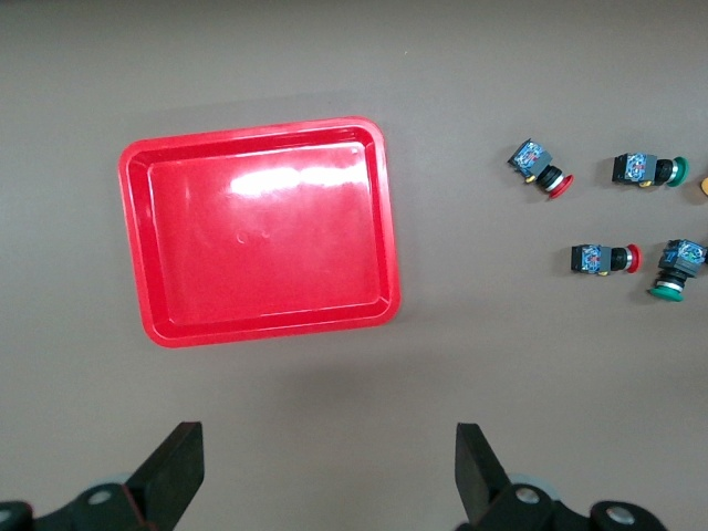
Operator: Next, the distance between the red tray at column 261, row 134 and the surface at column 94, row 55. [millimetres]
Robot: 240 millimetres.
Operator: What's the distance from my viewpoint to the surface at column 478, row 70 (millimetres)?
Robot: 549 millimetres.
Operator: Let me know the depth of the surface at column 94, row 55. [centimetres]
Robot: 53.8 centimetres.
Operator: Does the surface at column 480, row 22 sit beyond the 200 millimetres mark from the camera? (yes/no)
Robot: Yes.
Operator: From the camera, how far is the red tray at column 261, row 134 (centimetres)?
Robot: 52.4 centimetres.
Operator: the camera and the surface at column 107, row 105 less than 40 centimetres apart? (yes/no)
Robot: No.
